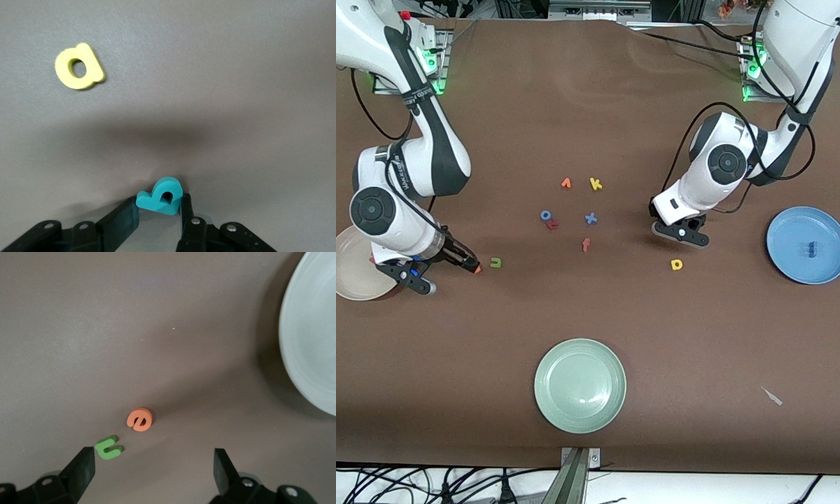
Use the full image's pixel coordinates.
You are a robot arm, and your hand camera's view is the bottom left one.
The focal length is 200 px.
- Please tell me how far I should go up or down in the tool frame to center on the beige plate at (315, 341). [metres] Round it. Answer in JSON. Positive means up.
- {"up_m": 0.09}
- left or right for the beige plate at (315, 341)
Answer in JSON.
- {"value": "right"}
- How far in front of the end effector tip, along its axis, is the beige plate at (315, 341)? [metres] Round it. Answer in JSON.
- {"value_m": 0.05}
